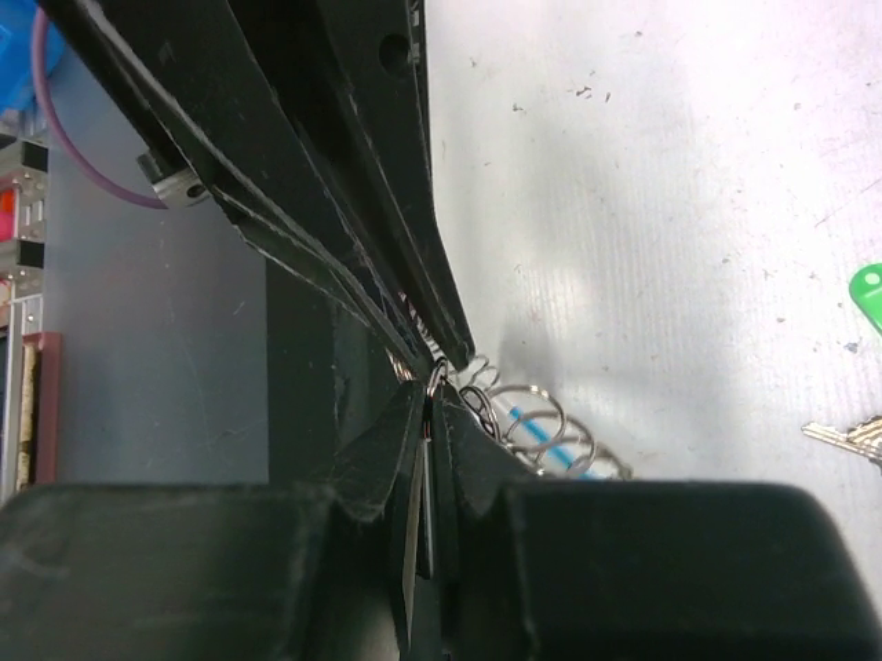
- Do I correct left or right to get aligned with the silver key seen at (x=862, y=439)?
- Right, that's it.
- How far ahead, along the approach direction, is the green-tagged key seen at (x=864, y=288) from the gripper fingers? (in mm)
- Looks like 93 millimeters.
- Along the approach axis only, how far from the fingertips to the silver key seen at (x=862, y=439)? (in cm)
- 3.8 centimeters more.
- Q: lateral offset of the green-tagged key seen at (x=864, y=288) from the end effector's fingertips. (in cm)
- My estimate is 20.1 centimeters to the right.
